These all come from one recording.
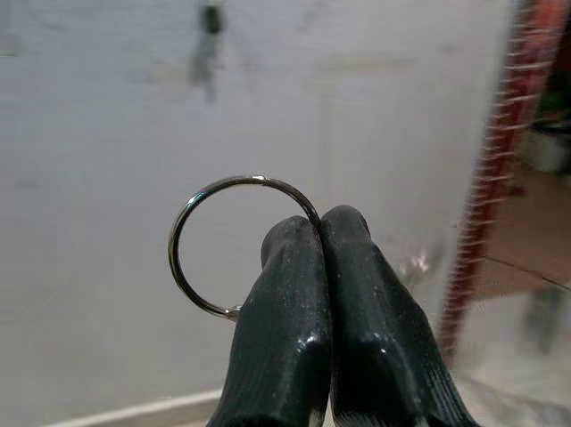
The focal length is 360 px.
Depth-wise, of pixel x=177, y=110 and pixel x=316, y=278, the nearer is pixel x=316, y=278.
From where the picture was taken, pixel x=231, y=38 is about 0.511 m away.
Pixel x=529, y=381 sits 0.889 m from the camera.
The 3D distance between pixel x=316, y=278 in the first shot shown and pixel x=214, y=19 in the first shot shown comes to 0.517 m.
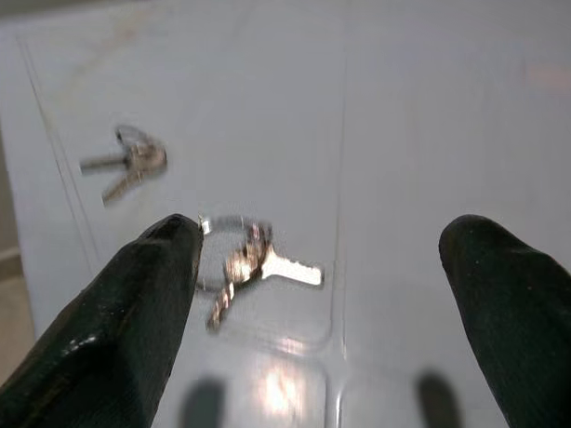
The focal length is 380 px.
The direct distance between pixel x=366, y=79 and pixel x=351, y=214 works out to 0.139 m.
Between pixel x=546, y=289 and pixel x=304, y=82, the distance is 0.243 m.
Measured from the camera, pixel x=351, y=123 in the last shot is 0.245 m away.
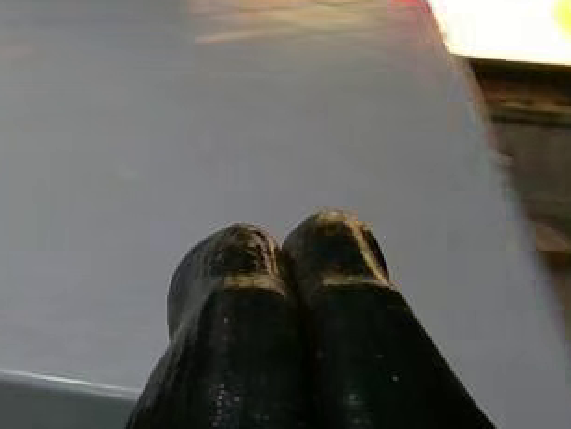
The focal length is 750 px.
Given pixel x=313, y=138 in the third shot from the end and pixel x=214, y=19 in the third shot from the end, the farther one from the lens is pixel x=313, y=138 in the third shot from the end.
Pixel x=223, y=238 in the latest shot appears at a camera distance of 0.094 m.
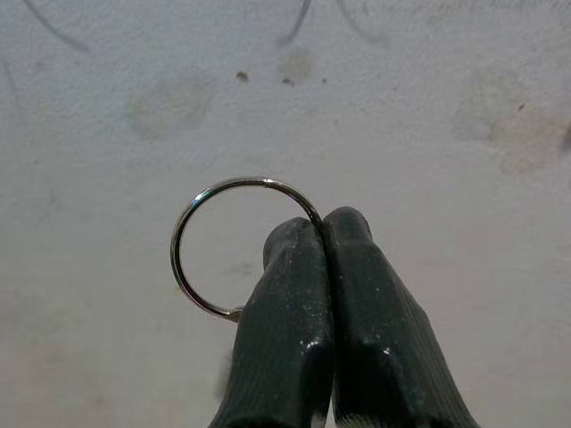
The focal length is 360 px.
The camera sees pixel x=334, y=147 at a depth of 0.286 m.
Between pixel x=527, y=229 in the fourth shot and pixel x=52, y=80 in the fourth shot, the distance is 0.402 m.
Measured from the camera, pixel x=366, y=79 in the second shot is 0.283 m away.
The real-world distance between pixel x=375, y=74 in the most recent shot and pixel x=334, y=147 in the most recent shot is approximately 0.061 m.
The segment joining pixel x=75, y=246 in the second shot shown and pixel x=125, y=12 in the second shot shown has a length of 0.298 m.
